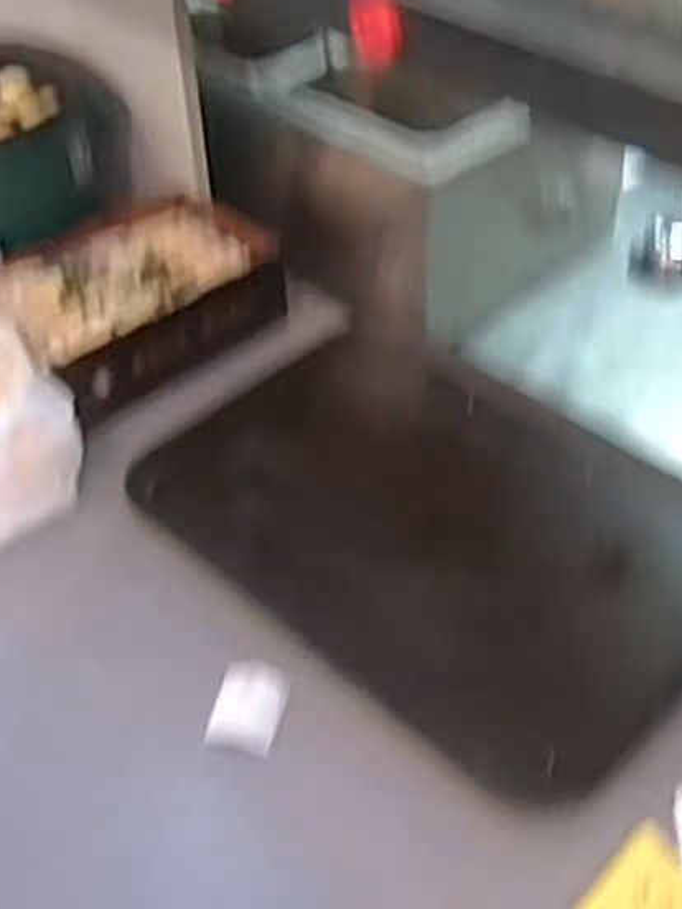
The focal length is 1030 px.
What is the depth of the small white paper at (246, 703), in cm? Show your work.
Endpoints: (263, 662), (235, 749)
Actual size ≈ 6.9 cm
Apparent size = √((263 - 235)² + (749 - 662)²) = 91 px
Distance from the camera = focal length × actual size / apparent size = 1030 × 6.9 / 91 = 78.1 cm
